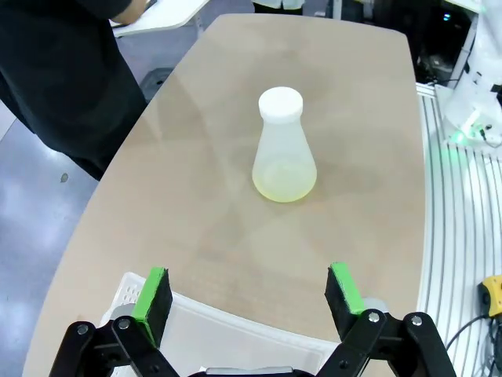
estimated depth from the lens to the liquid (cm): 41
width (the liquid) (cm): 10
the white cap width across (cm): 5
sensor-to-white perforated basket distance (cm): 36
